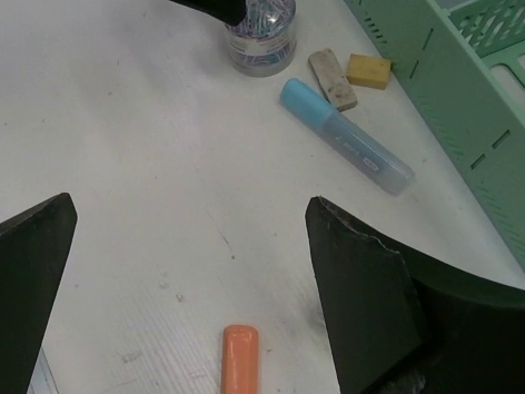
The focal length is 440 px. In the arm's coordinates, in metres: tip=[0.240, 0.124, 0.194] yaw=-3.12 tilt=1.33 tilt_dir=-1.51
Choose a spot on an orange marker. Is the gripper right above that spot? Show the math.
Orange marker: at (241, 338)
Where the gripper would land: (237, 287)
Offset right in the picture ≈ 0.003 m
Offset up in the picture ≈ -0.035 m
Picture right, in the arm's axes = (cos(yaw), sin(yaw)) = (cos(-3.12), sin(-3.12)) = (-1.000, -0.022)
Picture up, in the arm's axes = (-sin(yaw), cos(yaw)) = (0.022, -1.000)
Move = offset right · picture right + offset up · picture up = 0.003 · (-1.000, -0.022) + (-0.035) · (0.022, -1.000) = (-0.004, 0.035) m
Goal = tip + move = (0.240, 0.124) + (-0.004, 0.035) = (0.236, 0.159) m
Distance to move = √((-0.004)² + 0.035²) = 0.035 m
Lined up (within 0.02 m)? 0.035 ≥ 0.02, so no
